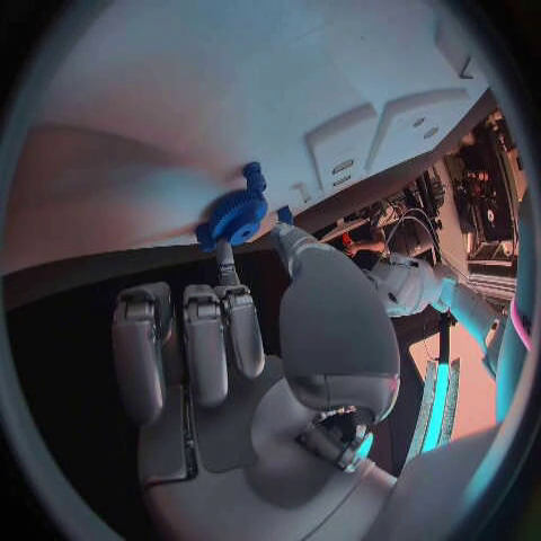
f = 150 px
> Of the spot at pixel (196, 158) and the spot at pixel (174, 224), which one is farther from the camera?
The spot at pixel (174, 224)
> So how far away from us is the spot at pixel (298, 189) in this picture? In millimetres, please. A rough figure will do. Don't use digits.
One hundred sixty-four millimetres
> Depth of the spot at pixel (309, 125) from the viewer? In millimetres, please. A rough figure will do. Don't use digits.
Seventy-six millimetres
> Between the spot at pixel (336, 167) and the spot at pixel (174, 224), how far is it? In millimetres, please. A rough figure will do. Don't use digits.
One hundred fifty-six millimetres
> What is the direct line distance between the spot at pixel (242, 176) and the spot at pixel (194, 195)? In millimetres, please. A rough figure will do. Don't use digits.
Thirty-seven millimetres
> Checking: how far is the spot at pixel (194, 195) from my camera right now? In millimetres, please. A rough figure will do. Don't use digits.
Ninety-eight millimetres
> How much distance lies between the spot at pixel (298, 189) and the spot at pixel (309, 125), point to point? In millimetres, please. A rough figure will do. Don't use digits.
Eighty-eight millimetres
